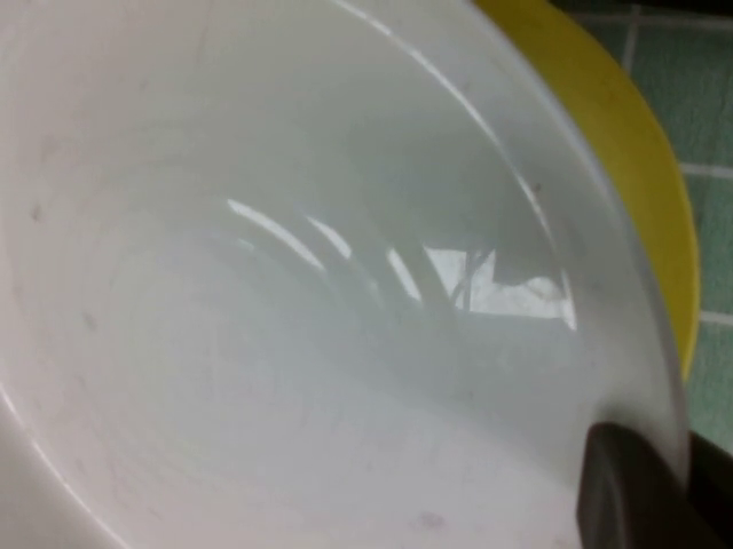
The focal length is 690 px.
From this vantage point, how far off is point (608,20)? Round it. 23 centimetres
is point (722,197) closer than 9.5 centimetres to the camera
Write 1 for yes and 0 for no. 0
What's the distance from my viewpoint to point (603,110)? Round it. 22 centimetres
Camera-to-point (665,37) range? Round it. 23 centimetres
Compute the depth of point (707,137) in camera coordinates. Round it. 22 centimetres
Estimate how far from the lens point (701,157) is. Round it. 22 centimetres
